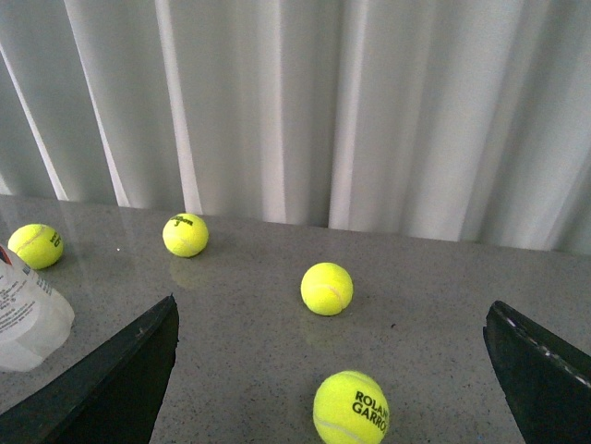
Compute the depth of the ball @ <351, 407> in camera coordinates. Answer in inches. The ball @ <351, 407> sits about 12.4 in away.
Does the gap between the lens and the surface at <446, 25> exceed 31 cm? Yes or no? yes
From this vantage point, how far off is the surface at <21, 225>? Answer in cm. Approximately 66.5 cm.
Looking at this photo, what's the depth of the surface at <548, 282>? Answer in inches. Somewhere near 22.0 in.
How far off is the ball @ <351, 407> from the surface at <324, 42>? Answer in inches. Best guess: 18.9 in.
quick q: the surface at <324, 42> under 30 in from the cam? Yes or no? yes
